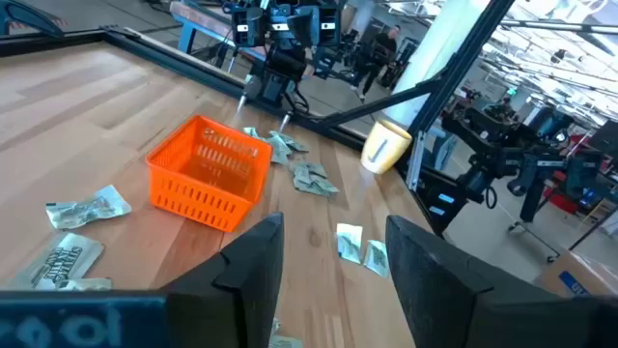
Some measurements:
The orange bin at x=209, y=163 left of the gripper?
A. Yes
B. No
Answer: A.
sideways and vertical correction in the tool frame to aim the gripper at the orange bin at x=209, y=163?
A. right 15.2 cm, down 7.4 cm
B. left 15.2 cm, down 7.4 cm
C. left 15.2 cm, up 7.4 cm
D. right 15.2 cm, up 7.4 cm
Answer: B.
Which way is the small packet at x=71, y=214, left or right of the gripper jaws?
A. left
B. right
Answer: A.
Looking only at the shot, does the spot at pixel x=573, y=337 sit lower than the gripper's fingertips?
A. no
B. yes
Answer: B.
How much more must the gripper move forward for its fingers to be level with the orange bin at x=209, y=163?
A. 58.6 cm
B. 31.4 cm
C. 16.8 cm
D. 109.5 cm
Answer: B.
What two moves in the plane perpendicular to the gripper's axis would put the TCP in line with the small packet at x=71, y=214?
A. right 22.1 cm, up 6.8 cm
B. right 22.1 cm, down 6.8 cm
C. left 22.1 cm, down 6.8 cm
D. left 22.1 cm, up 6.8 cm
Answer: C.
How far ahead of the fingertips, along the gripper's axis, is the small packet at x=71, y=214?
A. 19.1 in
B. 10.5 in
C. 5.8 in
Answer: C.
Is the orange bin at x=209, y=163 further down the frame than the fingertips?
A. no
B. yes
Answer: A.
